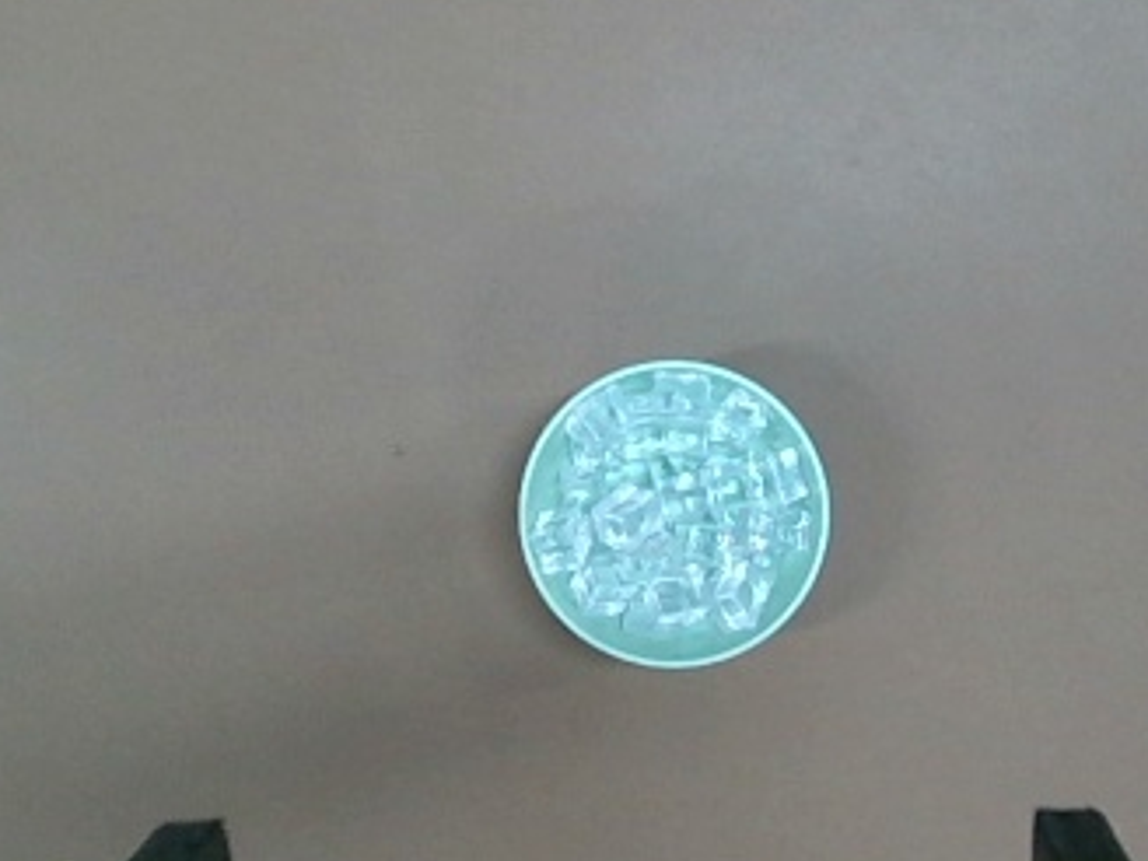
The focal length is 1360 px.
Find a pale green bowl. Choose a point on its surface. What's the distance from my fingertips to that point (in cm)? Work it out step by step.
Where the fingertips would meet: at (636, 838), depth ≈ 16.4 cm
Pale green bowl: at (712, 645), depth ≈ 59.9 cm
Forward = object depth − fingertip depth = 59.9 − 16.4 = 43.5 cm
Right of the fingertips ≈ 0.5 cm
Down from the fingertips ≈ 7.3 cm
Straight-line distance = √(forward² + right² + down²) = √(43.5² + 0.5² + 7.3²) = 44.1 cm
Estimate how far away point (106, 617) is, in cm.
64.2
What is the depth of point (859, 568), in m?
0.64
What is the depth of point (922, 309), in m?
0.64
